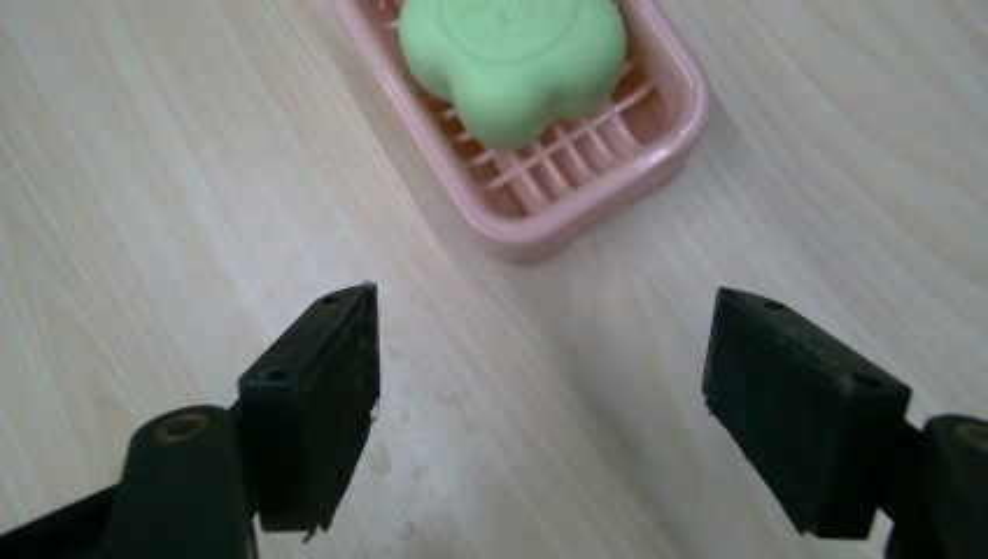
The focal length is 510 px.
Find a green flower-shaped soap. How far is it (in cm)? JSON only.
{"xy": [513, 57], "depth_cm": 13.3}
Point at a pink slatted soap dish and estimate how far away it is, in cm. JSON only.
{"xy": [653, 152], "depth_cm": 14.7}
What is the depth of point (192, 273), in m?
0.194
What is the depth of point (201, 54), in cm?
20.3
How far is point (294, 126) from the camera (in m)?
0.195
